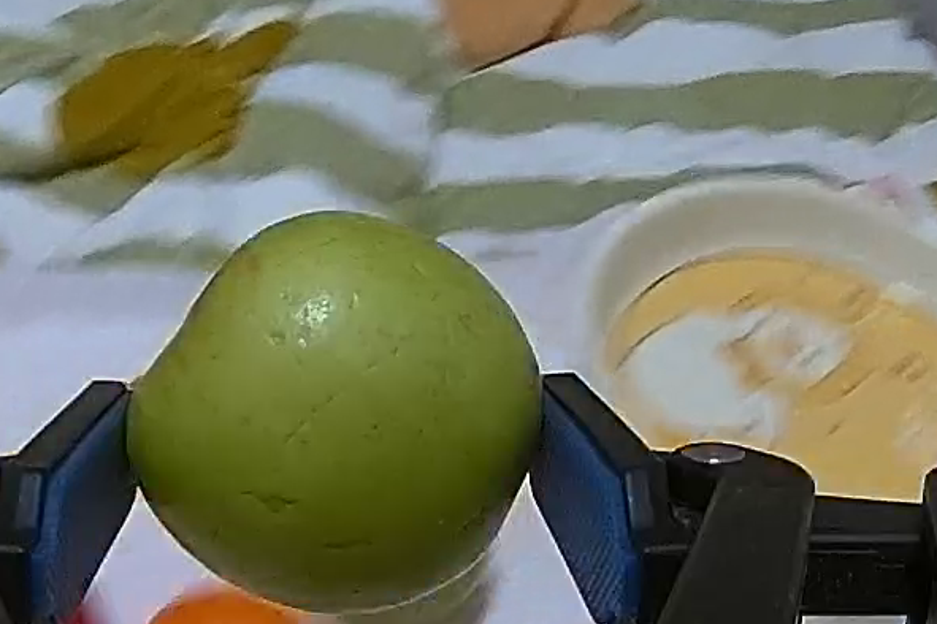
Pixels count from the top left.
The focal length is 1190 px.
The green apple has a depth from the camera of thirteen centimetres.
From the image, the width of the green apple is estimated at four centimetres.
